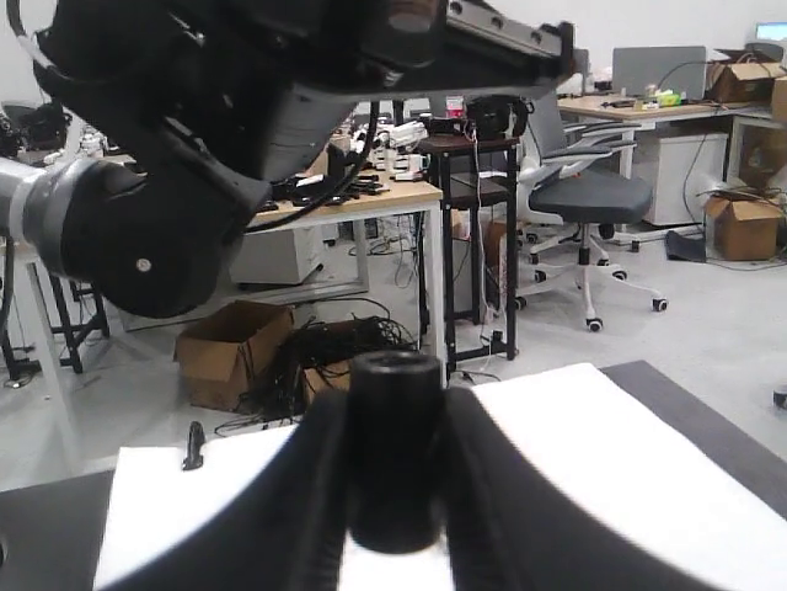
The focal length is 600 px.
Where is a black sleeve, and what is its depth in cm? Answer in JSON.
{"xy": [394, 494], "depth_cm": 10.5}
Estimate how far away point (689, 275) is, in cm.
300.3
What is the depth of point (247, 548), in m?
0.067
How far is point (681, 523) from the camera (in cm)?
54.4
